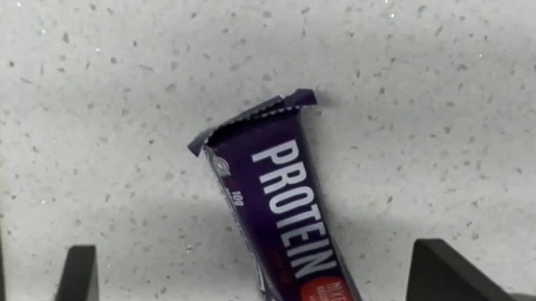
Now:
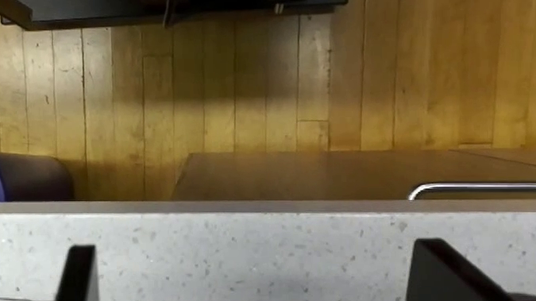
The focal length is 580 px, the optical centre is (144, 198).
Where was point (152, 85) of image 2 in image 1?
out of view
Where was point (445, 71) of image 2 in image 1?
out of view
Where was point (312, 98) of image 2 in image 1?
out of view
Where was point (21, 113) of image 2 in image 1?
out of view
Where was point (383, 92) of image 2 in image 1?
out of view
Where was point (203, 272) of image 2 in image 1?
out of view
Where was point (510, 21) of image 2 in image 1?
out of view
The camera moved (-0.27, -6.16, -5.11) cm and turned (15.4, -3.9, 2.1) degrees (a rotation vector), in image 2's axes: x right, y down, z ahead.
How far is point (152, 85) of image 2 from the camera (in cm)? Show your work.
In image 1: out of view, so can't triangulate
Depth ≈ 111.8 cm
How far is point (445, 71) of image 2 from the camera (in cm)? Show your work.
In image 1: out of view, so can't triangulate
Depth ≈ 105.2 cm
